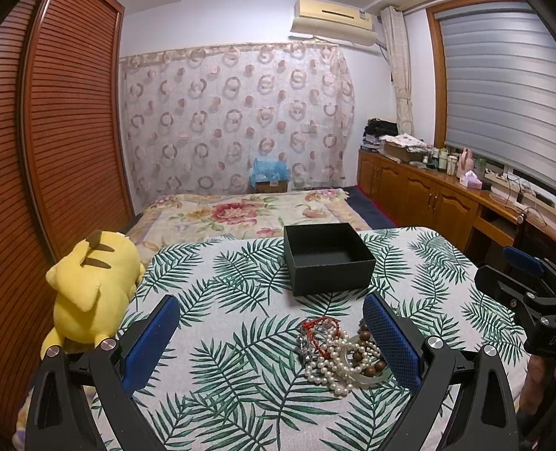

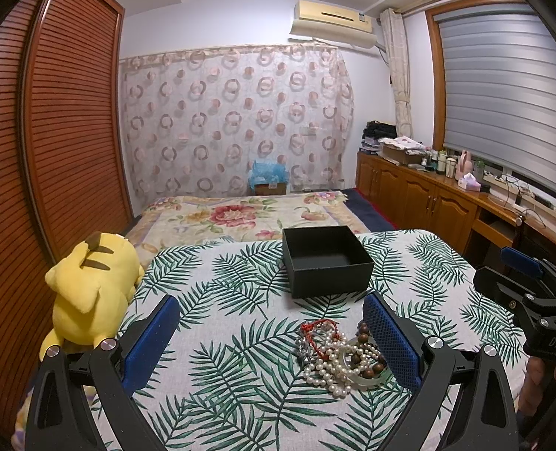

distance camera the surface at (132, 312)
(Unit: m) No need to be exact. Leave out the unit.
0.3
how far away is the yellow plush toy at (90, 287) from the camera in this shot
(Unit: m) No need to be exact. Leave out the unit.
0.4
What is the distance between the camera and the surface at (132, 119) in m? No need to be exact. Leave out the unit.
1.7
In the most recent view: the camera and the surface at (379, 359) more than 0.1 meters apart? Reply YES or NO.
YES
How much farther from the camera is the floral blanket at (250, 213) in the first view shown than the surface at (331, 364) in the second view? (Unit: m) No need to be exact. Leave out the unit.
1.1
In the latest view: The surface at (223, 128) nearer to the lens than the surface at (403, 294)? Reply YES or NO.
NO
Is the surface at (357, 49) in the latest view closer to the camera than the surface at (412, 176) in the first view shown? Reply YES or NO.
NO
